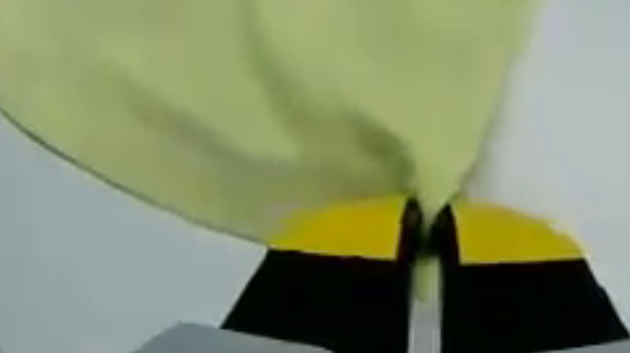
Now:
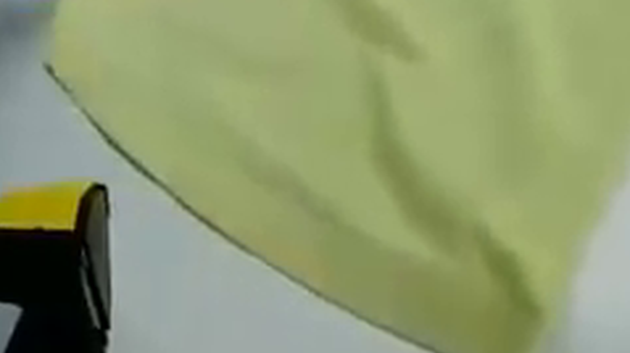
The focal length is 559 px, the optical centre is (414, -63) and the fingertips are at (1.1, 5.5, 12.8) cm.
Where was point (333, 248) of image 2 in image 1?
[229, 182]
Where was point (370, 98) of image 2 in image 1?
[244, 11]
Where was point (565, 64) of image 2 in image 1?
out of view
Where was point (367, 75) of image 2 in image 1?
out of view
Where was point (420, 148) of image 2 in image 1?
[293, 48]
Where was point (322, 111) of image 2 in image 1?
[203, 38]
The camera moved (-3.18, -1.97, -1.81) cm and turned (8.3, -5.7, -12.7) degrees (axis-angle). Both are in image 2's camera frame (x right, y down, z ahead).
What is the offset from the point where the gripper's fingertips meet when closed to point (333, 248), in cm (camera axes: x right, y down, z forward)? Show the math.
Same point in image 1: (229, 182)
Lens distortion: too large to triangulate
Estimated depth ≈ 16.3 cm
Right of the camera ≈ -2.7 cm
Down from the camera ≈ 10.3 cm
Offset = (right, down, depth) - fingertips = (-2.7, 10.3, 16.3) - (1.1, 5.5, 12.8) = (-3.8, 4.8, 3.5) cm
Is that point where the fingertips would close? no
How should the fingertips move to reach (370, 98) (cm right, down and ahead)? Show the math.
Same point in image 1: (244, 11)
Lens distortion: small
With the camera's turn undone = (244, 11) rotated by (-8.3, 5.7, 12.7) degrees = (278, 58)
Shift in x = 278 - 370 = -92 px
Pixels from centre = 278 - 414 = -136 px
Depth = (focal length · move right - pixels from centre · move ahead) / shift = (559 · (-3.18) - (-136) · (-1.81)) / (-92) = (-1777.62 - 246.16) / (-92) = -2023.78 / (-92) = 22.0 cm
Right of the camera ≈ -1.8 cm
Down from the camera ≈ 6.6 cm
Offset = (right, down, depth) - fingertips = (-1.8, 6.6, 22.0) - (1.1, 5.5, 12.8) = (-2.9, 1.1, 9.2) cm
Is that point where the fingertips would close? no
